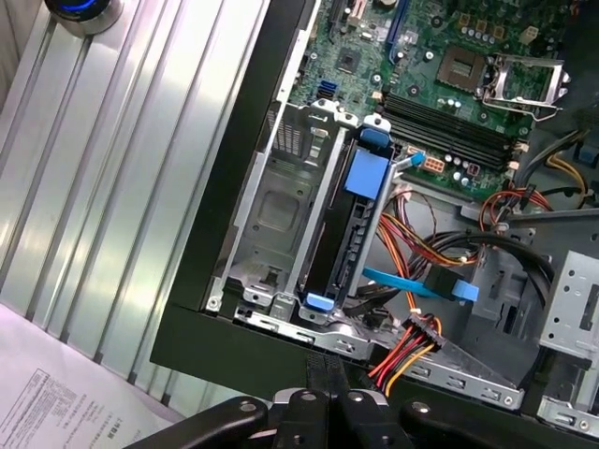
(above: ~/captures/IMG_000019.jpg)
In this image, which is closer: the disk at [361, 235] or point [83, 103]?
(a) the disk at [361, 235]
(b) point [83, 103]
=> (a)
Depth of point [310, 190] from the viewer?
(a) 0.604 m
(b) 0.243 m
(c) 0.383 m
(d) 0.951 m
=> (c)
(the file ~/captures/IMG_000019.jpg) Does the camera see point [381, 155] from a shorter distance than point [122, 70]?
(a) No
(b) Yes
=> (b)
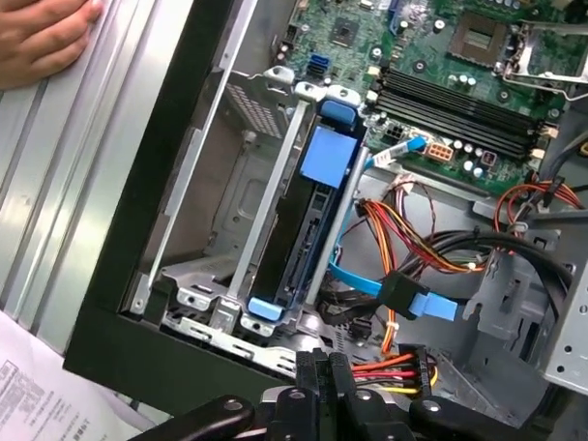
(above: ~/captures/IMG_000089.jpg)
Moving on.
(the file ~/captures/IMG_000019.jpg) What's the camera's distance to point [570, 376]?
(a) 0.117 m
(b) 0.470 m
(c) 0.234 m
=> (c)
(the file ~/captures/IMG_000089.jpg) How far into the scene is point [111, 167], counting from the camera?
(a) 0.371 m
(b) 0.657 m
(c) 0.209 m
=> (a)
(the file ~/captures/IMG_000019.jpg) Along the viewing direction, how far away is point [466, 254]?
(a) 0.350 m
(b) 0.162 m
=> (a)
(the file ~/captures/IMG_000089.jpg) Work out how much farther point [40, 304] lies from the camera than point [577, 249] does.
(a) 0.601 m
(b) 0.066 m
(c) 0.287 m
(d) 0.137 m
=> (d)
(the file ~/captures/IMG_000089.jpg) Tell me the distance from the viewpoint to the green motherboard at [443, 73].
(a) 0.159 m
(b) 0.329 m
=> (b)
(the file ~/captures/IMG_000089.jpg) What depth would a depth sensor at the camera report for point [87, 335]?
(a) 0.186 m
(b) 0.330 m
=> (a)
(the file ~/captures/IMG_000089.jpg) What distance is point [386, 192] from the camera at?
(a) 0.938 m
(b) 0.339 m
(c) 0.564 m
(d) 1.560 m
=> (b)
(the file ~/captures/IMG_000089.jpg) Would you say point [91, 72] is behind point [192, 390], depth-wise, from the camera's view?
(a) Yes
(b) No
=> (a)
